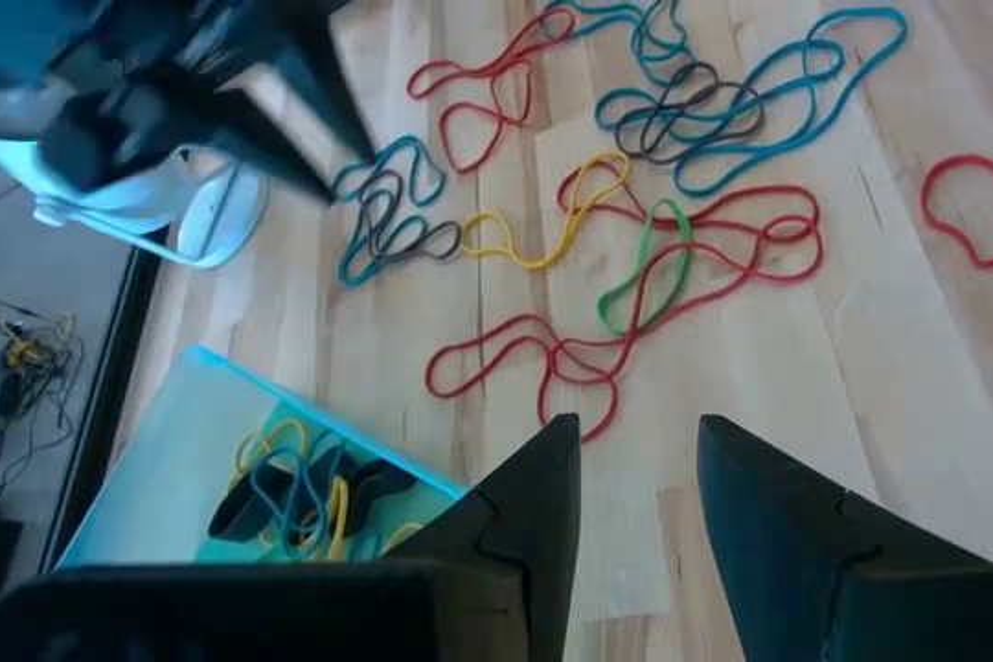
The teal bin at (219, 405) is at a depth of 14.9 in.
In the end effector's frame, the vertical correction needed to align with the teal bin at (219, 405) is 4.5 in down.
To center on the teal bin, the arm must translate left.
